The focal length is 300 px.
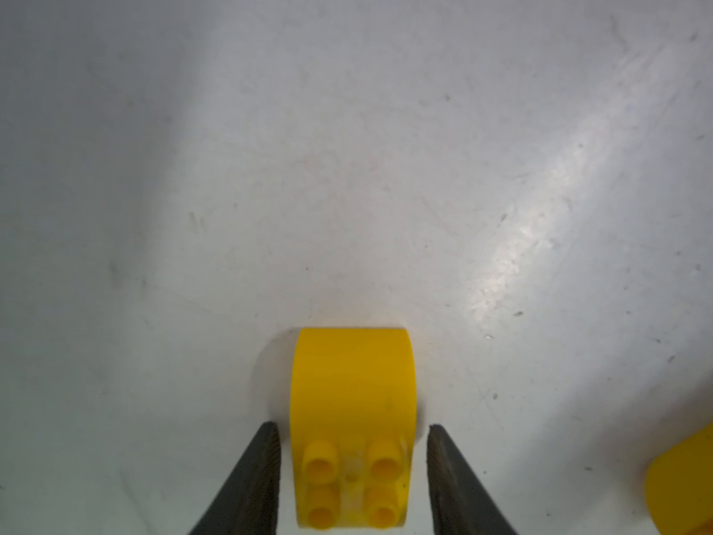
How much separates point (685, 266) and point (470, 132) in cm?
7.0

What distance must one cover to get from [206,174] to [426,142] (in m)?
0.050

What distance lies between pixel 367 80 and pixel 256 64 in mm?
23

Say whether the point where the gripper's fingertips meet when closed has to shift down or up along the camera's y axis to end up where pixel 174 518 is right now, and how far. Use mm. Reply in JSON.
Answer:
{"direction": "down", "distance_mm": 29}

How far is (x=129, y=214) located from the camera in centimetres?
7.0

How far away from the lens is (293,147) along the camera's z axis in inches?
2.63

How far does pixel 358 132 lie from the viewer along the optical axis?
0.218ft

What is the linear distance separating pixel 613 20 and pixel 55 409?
16.5 centimetres

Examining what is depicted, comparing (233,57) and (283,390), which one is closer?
(233,57)

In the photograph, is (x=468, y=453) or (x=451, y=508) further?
(x=468, y=453)

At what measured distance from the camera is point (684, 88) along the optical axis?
0.217 feet

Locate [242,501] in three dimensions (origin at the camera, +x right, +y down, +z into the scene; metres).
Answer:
(-0.023, 0.044, 0.060)

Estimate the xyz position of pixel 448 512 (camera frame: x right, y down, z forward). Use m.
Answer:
(0.019, 0.049, 0.063)

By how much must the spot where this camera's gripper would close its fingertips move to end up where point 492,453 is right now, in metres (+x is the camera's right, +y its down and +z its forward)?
(0.044, 0.006, 0.004)

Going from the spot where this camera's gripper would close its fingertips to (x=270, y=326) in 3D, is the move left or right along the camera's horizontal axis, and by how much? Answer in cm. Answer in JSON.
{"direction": "left", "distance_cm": 2.3}

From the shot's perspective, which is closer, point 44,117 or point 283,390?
point 44,117

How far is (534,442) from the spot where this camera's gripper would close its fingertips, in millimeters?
58

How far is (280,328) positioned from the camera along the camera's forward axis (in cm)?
8.1

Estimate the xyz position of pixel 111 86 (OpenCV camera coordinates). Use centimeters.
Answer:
(-5.0, -3.5, 6.2)

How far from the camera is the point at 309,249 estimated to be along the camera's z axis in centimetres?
7.4

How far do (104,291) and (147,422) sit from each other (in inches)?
1.56

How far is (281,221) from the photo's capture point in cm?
7.2

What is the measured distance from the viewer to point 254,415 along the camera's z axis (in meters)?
0.090

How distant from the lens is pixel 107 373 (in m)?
0.083

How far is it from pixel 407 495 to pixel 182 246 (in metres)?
0.082
